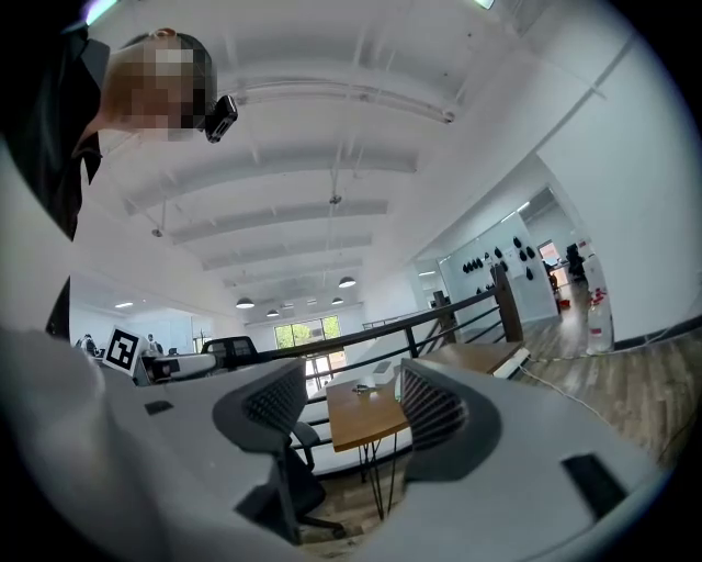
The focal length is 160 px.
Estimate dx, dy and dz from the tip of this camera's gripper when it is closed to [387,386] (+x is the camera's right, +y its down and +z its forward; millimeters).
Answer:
(200, 521, 643)

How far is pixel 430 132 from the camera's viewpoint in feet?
6.812

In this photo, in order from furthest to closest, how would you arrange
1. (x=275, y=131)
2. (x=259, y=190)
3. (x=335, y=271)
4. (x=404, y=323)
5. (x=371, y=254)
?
(x=335, y=271) > (x=371, y=254) > (x=259, y=190) > (x=275, y=131) > (x=404, y=323)

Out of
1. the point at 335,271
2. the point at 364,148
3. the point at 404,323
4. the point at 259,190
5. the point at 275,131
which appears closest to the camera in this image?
the point at 404,323

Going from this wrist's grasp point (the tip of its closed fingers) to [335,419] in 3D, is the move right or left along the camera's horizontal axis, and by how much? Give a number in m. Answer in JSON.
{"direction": "left", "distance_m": 0.055}

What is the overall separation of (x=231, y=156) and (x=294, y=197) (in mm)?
1454

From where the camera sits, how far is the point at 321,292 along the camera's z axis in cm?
726.5

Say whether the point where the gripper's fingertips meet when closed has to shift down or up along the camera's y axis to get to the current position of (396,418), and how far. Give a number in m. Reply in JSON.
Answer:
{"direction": "down", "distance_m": 0.435}

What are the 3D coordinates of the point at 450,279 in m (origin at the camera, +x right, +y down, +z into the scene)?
(3.034, 0.087, 4.557)

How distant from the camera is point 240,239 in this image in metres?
3.829

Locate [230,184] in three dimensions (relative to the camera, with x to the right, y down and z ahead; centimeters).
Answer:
(-216.5, -165.8, 235.8)

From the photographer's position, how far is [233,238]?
145.13 inches

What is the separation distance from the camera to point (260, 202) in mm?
3028

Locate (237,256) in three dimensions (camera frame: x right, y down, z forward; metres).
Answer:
(-3.426, -0.612, 4.393)

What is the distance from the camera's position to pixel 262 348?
6.166 meters

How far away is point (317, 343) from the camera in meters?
1.141

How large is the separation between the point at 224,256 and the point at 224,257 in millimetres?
72

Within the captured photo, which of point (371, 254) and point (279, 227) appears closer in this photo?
point (279, 227)

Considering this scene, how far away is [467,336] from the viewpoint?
3576 millimetres

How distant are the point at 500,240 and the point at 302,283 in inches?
261.45

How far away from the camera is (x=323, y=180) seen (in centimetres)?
290.5

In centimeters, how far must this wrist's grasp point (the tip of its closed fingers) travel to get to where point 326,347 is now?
113.8

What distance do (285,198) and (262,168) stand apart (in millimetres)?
969

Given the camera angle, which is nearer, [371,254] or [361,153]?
[361,153]

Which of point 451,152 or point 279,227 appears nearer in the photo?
point 451,152

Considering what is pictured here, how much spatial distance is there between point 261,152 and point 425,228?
316.8 centimetres

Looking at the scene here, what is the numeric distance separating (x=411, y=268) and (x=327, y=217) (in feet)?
8.507
